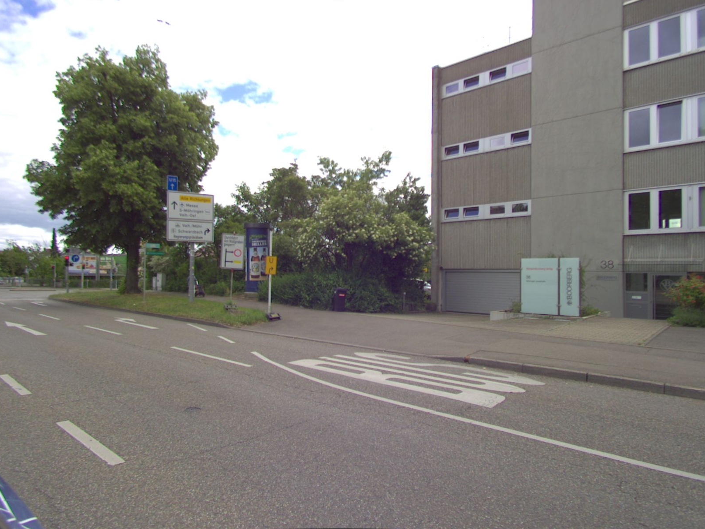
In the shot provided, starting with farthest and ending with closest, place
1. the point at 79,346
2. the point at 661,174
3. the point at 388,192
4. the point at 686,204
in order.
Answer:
the point at 388,192 > the point at 686,204 > the point at 661,174 > the point at 79,346

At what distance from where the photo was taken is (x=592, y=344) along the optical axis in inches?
356

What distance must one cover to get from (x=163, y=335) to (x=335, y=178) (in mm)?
14957

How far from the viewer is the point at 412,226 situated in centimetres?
1999

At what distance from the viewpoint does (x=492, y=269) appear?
2151cm

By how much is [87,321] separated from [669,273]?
21.9 meters

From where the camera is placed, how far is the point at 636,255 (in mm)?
17653

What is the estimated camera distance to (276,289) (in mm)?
21242

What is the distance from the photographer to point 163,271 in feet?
121

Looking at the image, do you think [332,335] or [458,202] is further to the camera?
[458,202]

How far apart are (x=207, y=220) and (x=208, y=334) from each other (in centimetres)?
845

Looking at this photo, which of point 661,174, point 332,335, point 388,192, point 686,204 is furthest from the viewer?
point 388,192

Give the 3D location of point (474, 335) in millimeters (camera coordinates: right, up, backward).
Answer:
(2961, -1670, -10771)

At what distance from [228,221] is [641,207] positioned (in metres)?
24.8

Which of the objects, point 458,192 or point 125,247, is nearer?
point 458,192

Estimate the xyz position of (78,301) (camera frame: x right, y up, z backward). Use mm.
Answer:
(-16551, -2160, -26101)

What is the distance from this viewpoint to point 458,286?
2285 centimetres

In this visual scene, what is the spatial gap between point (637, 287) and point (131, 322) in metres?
21.3

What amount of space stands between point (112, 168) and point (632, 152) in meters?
23.4

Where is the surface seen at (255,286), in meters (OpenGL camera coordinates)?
(-5.44, -1.23, -24.61)

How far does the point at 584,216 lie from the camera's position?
18.7 meters

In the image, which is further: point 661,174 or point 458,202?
point 458,202

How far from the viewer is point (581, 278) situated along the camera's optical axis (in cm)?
1360
